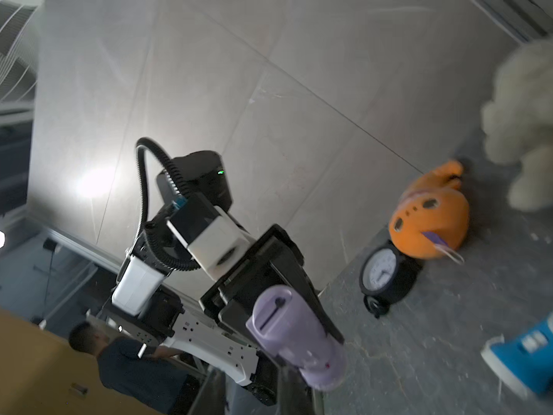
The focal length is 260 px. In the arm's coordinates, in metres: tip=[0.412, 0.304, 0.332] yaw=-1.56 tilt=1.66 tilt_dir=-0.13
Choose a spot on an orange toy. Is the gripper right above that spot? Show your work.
Orange toy: pixel (429, 222)
Going straight down, the gripper lands: below the image
Gap right in the image ≈ 0.119 m
Gap up in the image ≈ 0.298 m
Image right, in the arm's axes = (cos(yaw), sin(yaw)) = (cos(-1.56), sin(-1.56)) = (0.011, -1.000)
Image up, in the arm's axes = (-sin(yaw), cos(yaw)) = (1.000, 0.011)
Move = gap right × image right + gap up × image up = 0.119 × (0.011, -1.000) + 0.298 × (1.000, 0.011) = (0.299, -0.116) m
Target = tip + move = (0.412, 0.304) + (0.299, -0.116) = (0.711, 0.188) m
Length of the move = √(0.299² + (-0.116)²) = 0.321 m
Lined up (within 0.02 m)? 0.321 ≥ 0.02, so no
